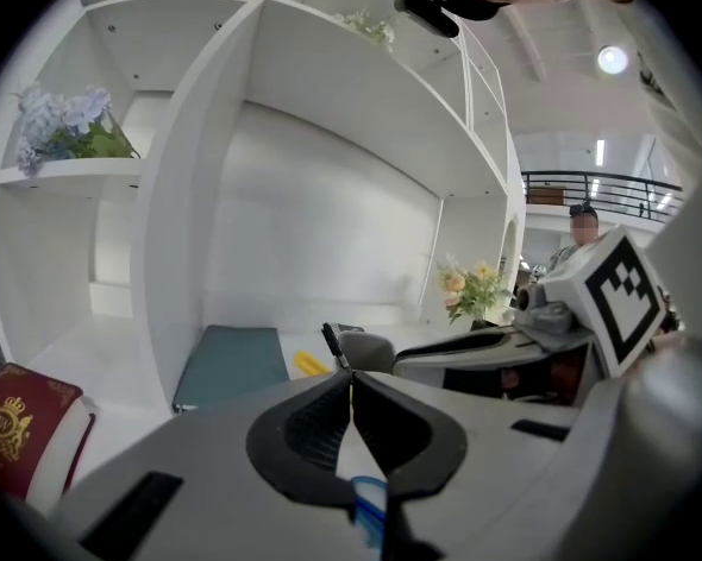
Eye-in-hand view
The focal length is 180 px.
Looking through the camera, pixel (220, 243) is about 317 mm away.
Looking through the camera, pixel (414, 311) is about 650 mm away.
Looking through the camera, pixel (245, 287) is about 359 mm away.
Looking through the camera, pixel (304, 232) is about 403 mm away.
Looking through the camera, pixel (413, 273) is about 630 mm away.
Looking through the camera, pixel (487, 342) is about 127 mm away.
